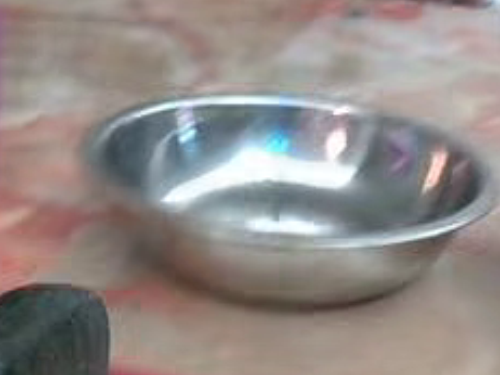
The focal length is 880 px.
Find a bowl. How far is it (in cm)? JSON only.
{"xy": [273, 200], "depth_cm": 41.5}
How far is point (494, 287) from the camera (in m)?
0.370
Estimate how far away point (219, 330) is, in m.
0.323
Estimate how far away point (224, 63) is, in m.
0.687
